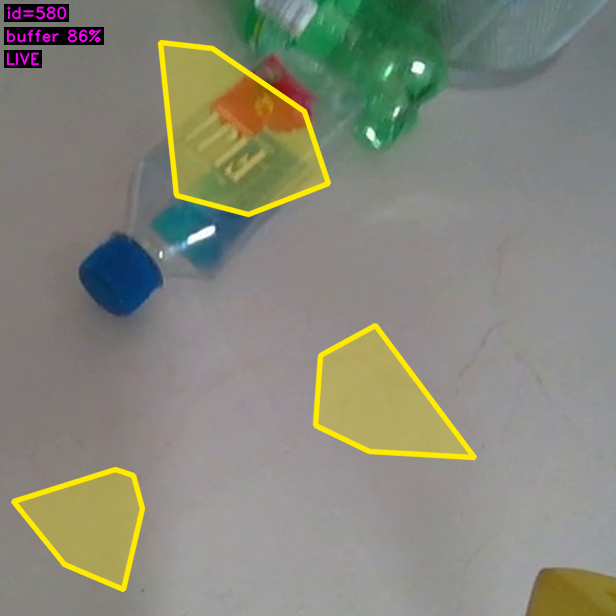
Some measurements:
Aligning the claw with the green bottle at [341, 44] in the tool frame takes 5.2 centimeters right and 7.2 centimeters up.
